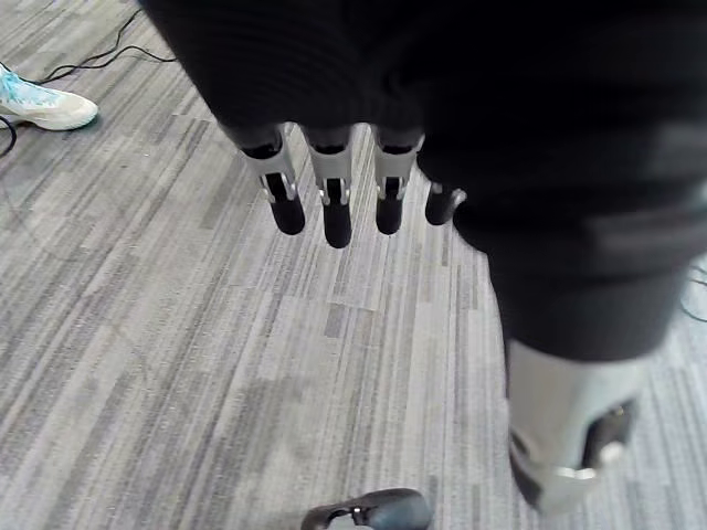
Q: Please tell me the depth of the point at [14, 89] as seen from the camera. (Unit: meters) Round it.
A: 0.77
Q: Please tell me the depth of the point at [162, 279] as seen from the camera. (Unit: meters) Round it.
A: 0.64
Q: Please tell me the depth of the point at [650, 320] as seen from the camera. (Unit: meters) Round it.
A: 0.08
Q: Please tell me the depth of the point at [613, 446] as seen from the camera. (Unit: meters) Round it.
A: 0.12
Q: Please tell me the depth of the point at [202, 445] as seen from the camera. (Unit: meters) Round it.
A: 0.50
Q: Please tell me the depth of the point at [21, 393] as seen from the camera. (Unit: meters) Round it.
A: 0.51
